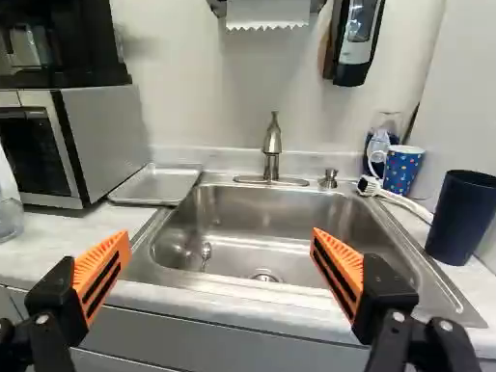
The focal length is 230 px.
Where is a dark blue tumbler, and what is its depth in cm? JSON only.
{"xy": [472, 197], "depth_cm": 37.7}
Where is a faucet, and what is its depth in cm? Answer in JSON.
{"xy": [272, 142], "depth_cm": 55.4}
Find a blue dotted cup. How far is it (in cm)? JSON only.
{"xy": [403, 161], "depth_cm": 63.3}
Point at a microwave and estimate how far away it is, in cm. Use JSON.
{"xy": [72, 142], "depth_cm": 54.2}
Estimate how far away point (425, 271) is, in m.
0.425
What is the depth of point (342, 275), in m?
0.134
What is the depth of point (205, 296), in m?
0.387
